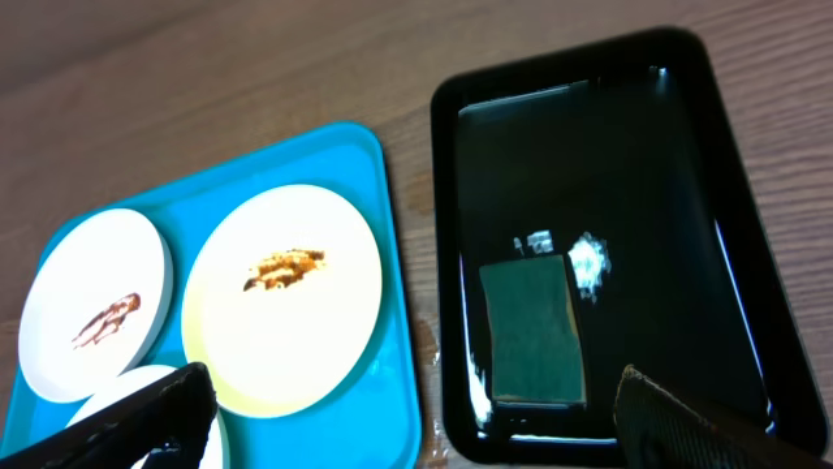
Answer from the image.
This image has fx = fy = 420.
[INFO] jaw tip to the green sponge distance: 0.20 metres.
